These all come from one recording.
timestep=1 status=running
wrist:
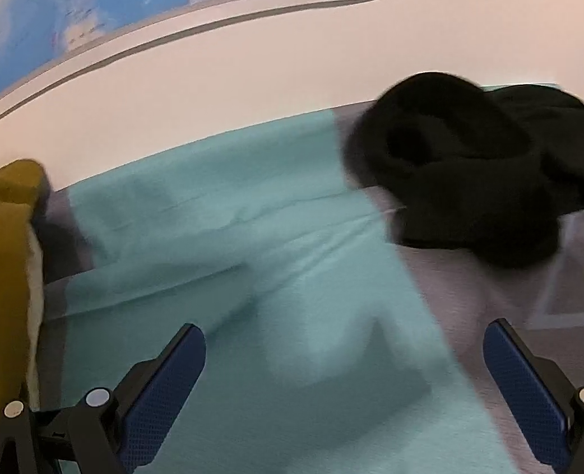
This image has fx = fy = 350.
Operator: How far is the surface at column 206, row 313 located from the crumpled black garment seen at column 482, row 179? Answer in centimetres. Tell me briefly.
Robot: About 19.6 centimetres, straight-line.
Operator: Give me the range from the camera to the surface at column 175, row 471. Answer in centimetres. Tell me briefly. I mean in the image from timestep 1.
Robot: Depth: 14.6 centimetres.
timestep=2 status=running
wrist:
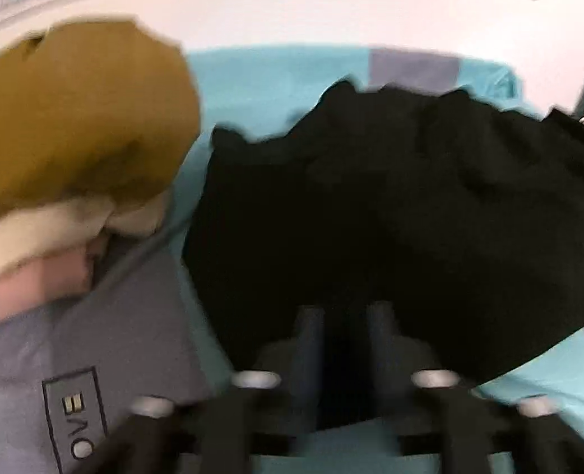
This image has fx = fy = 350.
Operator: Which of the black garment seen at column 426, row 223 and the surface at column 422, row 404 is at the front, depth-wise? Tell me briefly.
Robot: The surface at column 422, row 404 is closer to the camera.
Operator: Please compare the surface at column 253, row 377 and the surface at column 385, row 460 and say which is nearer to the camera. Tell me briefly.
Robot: The surface at column 253, row 377 is closer.
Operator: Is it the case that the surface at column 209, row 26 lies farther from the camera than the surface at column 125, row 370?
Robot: yes
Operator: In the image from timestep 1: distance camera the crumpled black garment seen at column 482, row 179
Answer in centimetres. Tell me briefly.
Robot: I'd estimate 18.9 centimetres.
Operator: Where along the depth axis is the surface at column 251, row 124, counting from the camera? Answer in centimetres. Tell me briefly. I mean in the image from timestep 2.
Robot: 32.6 centimetres.
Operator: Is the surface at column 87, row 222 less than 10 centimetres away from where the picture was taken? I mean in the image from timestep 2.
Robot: no
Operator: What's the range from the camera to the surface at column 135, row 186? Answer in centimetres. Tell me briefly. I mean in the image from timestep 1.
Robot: I'd estimate 29.0 centimetres.
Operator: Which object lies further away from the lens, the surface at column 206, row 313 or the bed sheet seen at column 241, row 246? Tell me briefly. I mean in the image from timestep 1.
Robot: My answer is the bed sheet seen at column 241, row 246.
